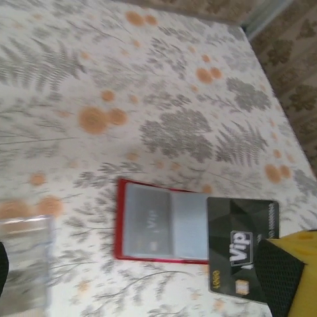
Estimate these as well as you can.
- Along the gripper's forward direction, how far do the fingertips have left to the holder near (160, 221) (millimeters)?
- Estimated 207 mm.
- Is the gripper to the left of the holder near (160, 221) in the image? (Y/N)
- Y.
